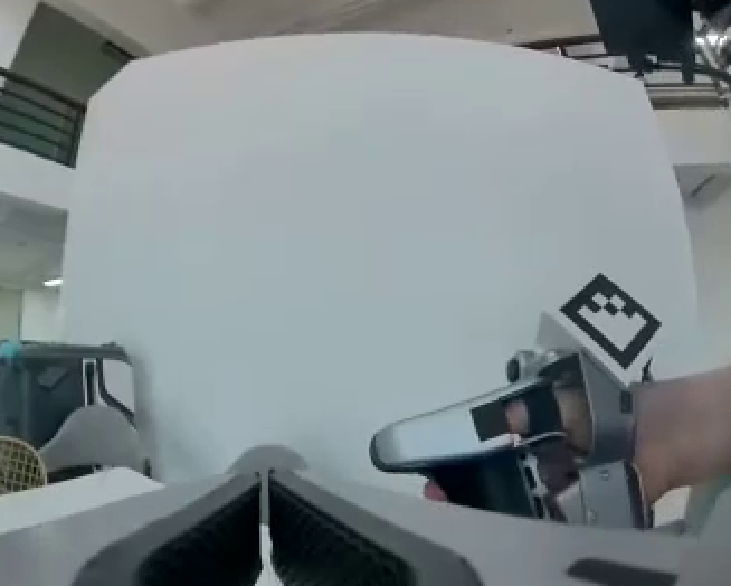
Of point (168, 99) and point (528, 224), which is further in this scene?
point (168, 99)

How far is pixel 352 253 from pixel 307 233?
0.717 feet

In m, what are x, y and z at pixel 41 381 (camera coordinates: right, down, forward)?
(-1.325, 0.392, 0.962)

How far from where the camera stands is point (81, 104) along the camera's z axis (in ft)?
7.39

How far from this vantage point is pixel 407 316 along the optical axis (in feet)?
4.00

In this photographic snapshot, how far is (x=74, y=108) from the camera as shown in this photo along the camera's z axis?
218.9 cm

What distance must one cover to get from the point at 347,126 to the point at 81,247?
2170 millimetres

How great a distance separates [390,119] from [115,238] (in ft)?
6.05

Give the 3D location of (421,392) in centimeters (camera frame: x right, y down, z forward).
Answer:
(19.9, 33.7, 117.7)

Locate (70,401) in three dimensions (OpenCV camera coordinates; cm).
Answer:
(-125.3, 49.9, 106.2)

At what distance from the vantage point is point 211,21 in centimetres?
354.6

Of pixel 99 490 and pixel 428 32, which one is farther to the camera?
pixel 428 32

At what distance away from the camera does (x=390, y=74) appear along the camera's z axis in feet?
4.36

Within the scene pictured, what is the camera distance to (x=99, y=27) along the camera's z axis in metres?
2.32

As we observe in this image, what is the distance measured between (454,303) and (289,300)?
0.63 metres

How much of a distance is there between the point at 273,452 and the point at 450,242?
90.1cm

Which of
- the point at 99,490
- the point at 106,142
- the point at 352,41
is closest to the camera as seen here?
the point at 99,490

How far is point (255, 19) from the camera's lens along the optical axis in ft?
12.12

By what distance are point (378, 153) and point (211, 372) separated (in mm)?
1213

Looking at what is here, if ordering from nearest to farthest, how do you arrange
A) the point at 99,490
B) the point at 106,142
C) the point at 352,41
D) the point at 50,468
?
1. the point at 99,490
2. the point at 50,468
3. the point at 352,41
4. the point at 106,142

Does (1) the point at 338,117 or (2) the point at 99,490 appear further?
(1) the point at 338,117

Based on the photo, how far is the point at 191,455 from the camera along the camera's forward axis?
4.637 feet

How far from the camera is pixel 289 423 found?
1.29 m
